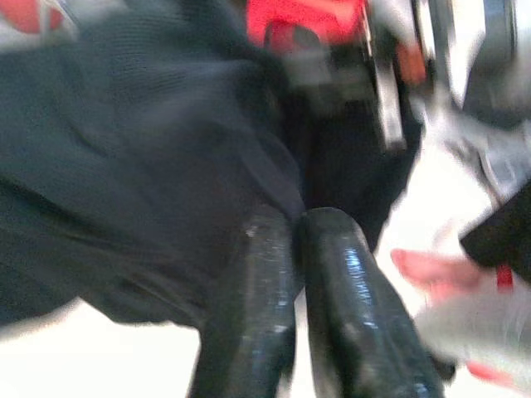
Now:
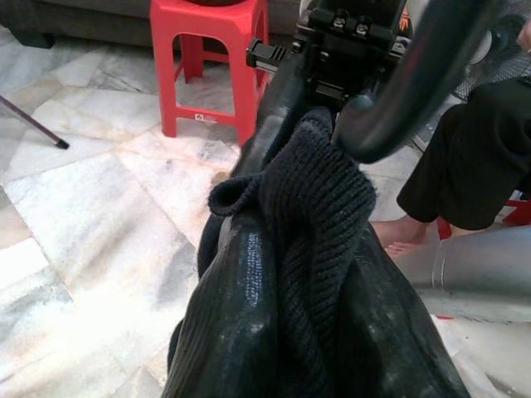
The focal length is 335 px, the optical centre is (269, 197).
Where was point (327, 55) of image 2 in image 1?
moved
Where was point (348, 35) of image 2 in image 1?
moved
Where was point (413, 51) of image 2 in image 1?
moved
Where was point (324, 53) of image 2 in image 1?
moved
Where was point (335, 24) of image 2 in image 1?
moved
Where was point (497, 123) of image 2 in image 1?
out of view
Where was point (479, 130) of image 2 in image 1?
out of view
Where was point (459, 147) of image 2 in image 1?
out of view
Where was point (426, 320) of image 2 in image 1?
on the gripper
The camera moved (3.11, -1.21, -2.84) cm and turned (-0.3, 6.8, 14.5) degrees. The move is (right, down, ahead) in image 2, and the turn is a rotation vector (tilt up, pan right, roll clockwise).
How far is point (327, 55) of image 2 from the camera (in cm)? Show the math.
Match in image 1: it moved, so can't triangulate
Depth ≈ 14.4 cm
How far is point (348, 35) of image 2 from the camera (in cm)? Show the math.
Match in image 1: it moved, so can't triangulate
Depth ≈ 13.9 cm
